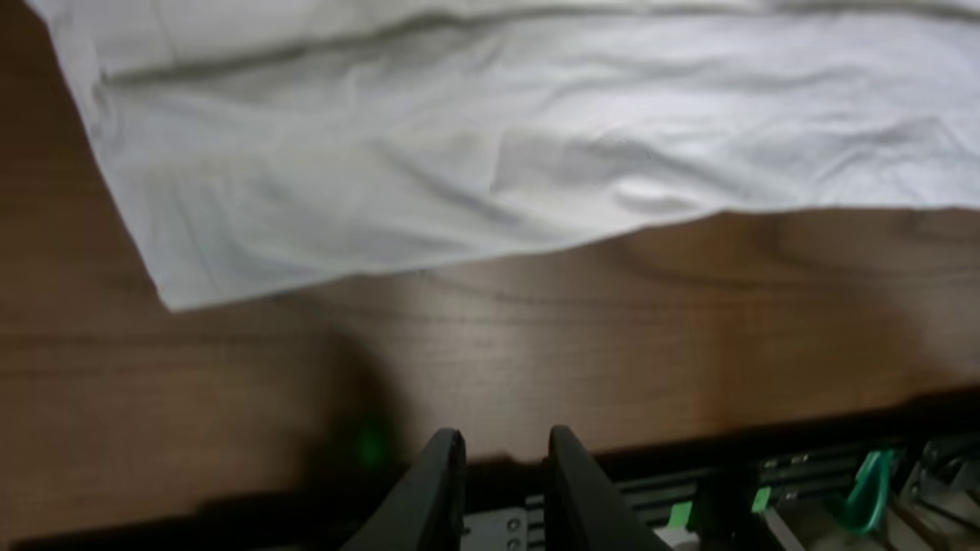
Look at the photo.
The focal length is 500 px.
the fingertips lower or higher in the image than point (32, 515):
higher
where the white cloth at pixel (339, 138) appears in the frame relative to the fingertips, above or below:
above
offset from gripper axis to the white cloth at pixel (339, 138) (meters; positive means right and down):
-0.062, -0.034
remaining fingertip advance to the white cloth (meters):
0.133
